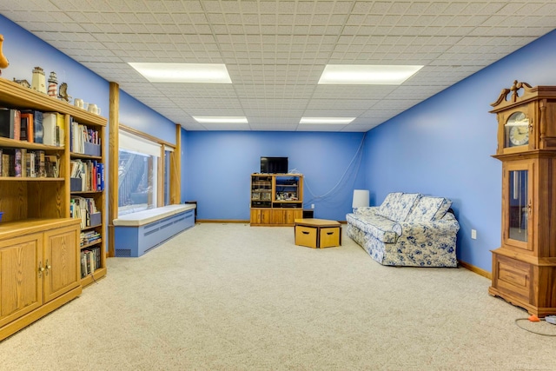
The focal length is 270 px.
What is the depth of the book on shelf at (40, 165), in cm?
262.3
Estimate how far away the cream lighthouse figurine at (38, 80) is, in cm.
251.6
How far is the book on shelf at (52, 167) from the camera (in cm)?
272.3
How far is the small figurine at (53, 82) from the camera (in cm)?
274.0
